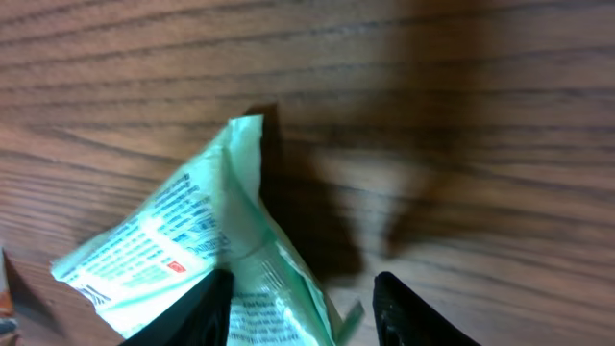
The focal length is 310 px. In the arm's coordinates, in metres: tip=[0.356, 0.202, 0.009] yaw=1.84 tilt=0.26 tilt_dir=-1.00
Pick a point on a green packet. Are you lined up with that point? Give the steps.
Green packet: pixel (202, 227)
Where the gripper would land: (304, 286)
Offset right in the image ≈ -0.030 m
Offset up in the image ≈ 0.020 m
Image right, in the arm's axes = (cos(yaw), sin(yaw)) = (cos(1.84), sin(1.84)) = (-0.266, 0.964)
Image up, in the arm's axes = (-sin(yaw), cos(yaw)) = (-0.964, -0.266)
Move = offset right * image right + offset up * image up = -0.030 * (-0.266, 0.964) + 0.020 * (-0.964, -0.266) = (-0.011, -0.034) m
New position = tip + move = (0.356, 0.202) + (-0.011, -0.034) = (0.345, 0.168) m
Distance to move = sqrt((-0.011)^2 + (-0.034)^2) = 0.036 m
Lined up (within 0.02 m)? 0.036 >= 0.02, so no
